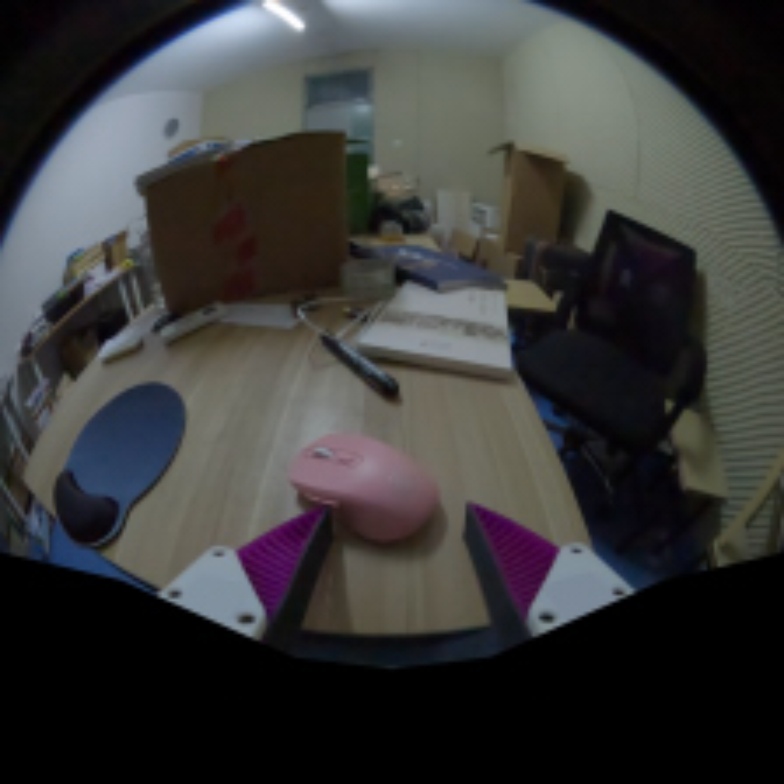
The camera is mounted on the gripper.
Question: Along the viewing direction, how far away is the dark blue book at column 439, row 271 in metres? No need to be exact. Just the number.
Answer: 0.54

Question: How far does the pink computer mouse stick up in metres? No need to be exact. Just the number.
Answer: 0.03

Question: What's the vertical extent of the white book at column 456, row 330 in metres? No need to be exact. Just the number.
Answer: 0.02

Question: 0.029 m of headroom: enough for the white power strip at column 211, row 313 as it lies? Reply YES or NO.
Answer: YES

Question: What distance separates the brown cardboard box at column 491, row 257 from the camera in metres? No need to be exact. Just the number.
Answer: 2.16

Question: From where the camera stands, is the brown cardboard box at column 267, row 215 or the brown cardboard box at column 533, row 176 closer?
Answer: brown cardboard box at column 267, row 215

